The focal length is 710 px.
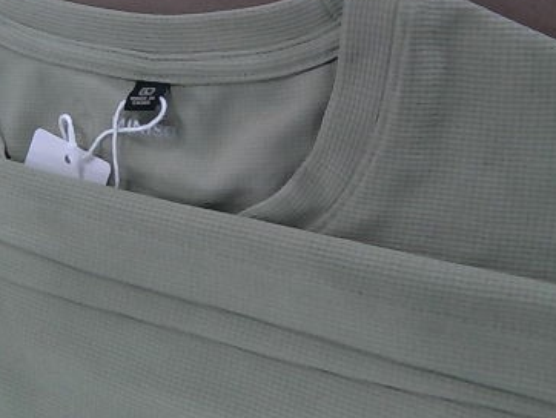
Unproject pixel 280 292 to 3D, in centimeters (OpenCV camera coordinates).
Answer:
(0.1, 3.0, 26.4)

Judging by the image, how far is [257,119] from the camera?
0.863ft

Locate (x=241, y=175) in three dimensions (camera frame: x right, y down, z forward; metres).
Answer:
(-0.013, -0.012, 0.264)

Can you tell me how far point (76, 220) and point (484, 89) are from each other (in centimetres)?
16.7

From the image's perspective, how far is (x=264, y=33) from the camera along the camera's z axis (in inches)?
10.17

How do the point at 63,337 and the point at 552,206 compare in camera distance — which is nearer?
the point at 552,206

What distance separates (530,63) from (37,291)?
0.699 ft

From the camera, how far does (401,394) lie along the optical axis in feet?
0.840

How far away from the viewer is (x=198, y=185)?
0.271 metres

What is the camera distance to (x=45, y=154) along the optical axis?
0.956ft

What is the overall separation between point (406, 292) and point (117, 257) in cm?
11.5

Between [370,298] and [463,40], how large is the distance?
94 millimetres

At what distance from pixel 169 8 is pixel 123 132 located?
0.052 m

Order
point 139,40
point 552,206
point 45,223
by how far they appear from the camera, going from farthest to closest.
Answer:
1. point 45,223
2. point 139,40
3. point 552,206

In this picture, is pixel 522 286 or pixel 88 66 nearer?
pixel 522 286

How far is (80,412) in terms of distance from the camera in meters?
0.301

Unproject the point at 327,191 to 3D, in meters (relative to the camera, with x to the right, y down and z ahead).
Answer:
(0.018, -0.006, 0.259)

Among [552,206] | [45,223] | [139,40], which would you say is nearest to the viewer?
[552,206]

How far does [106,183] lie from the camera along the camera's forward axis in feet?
0.935

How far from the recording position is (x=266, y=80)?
0.260 m

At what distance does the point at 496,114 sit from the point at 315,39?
68mm

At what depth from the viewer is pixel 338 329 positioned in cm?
25.8

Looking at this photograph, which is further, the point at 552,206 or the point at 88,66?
the point at 88,66
